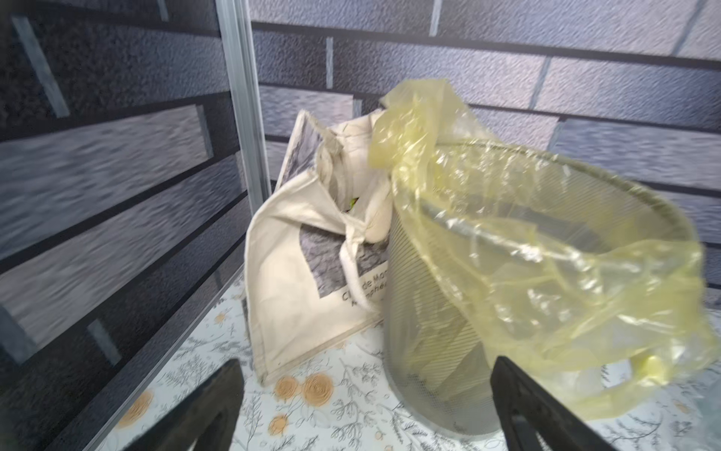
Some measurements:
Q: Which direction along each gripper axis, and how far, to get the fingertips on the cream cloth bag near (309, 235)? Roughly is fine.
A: left by 8 cm, down by 8 cm, forward by 24 cm
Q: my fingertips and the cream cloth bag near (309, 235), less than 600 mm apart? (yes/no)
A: yes
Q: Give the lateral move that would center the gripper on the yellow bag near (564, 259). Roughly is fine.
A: right by 10 cm
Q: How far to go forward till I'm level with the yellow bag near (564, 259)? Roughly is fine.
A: 5 cm
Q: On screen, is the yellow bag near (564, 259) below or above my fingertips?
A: above
